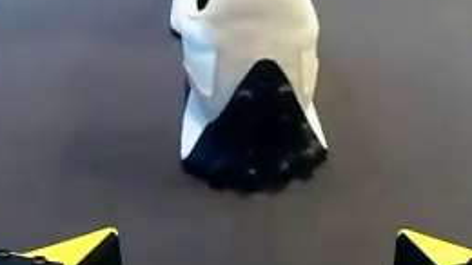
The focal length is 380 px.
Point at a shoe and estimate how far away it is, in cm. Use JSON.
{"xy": [244, 19], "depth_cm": 18.1}
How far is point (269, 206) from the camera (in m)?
0.220
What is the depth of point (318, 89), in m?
0.305
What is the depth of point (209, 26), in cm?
18.9
